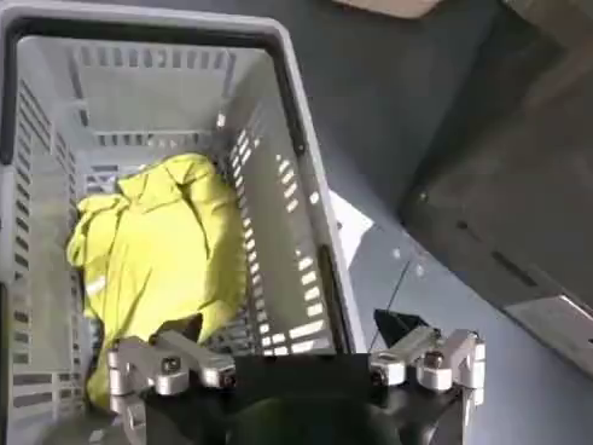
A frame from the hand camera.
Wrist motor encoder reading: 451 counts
**Hey, which is nearer the camera, point (x=463, y=74) or the yellow garment seen at (x=160, y=249)? Reply in plain English.**
For point (x=463, y=74) versus the yellow garment seen at (x=160, y=249), closer to the camera is the yellow garment seen at (x=160, y=249).

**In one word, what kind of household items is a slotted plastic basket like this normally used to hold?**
Laundry

**Assess if the grey laundry basket seen at (x=3, y=243) is at a larger distance from the camera than point (x=232, y=296).**
No.

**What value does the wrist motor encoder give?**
451 counts

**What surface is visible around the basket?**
A smooth grey surface

**Depth of point (x=517, y=411) from the viewer? Reply in plain English.**
Point (x=517, y=411) is at a depth of 659 mm.

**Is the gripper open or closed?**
The gripper is open.

